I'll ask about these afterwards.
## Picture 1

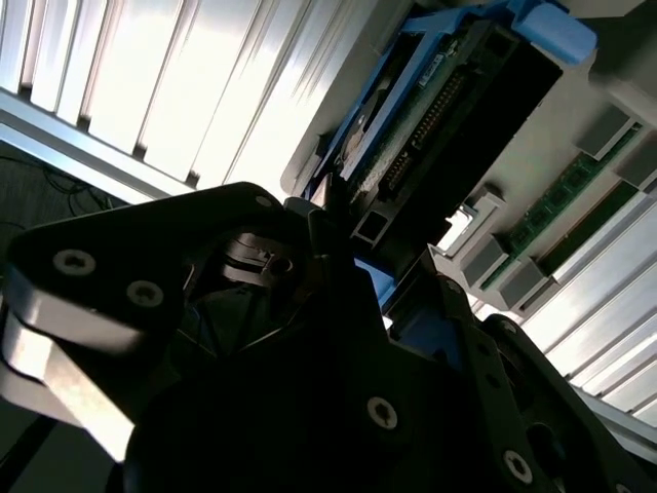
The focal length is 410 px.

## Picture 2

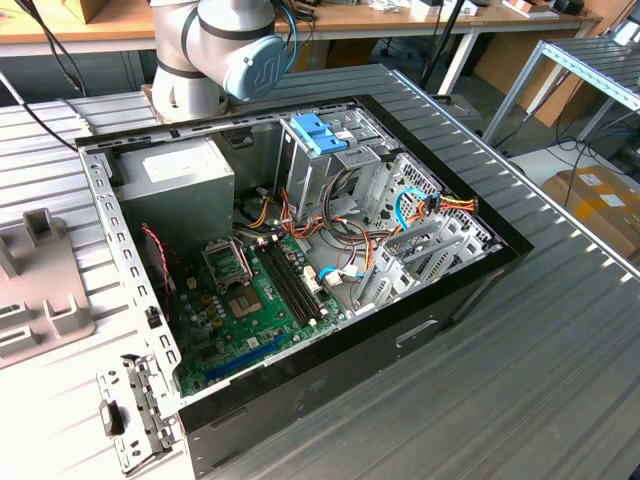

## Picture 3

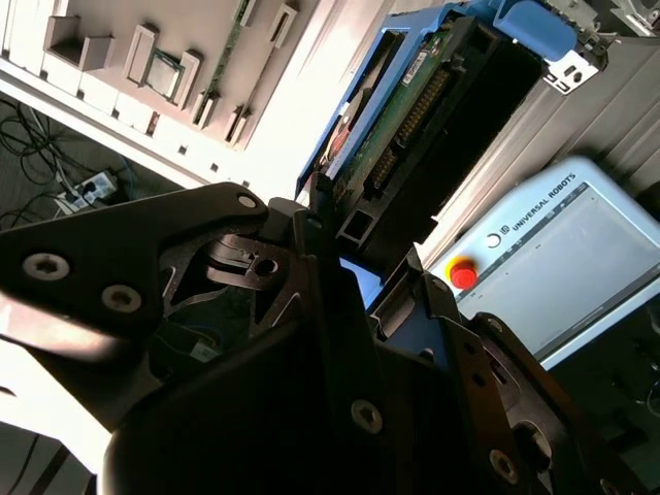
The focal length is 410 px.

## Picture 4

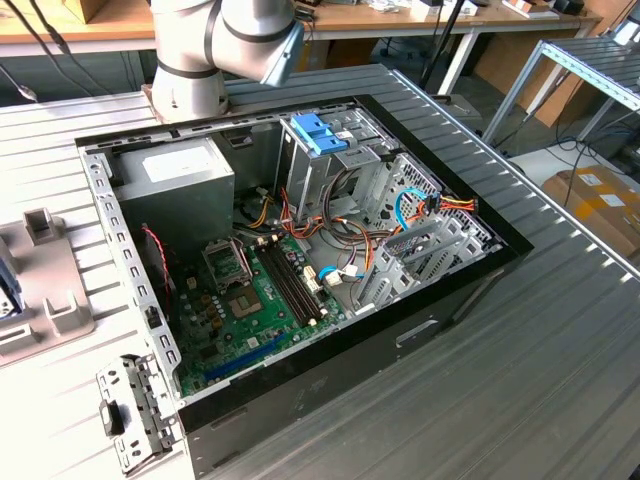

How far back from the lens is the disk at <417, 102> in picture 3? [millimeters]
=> 116 millimeters
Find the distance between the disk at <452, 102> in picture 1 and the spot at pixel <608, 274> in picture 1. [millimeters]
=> 274 millimeters
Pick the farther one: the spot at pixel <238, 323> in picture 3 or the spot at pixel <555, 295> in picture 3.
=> the spot at pixel <238, 323> in picture 3
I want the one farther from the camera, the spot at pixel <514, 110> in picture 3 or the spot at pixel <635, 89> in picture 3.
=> the spot at pixel <635, 89> in picture 3
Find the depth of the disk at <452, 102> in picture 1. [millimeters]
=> 106 millimeters
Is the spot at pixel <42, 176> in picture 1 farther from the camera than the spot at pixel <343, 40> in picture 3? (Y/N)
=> Y
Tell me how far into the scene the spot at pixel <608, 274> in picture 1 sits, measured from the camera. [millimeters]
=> 304 millimeters
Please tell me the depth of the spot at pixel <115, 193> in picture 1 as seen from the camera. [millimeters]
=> 292 millimeters
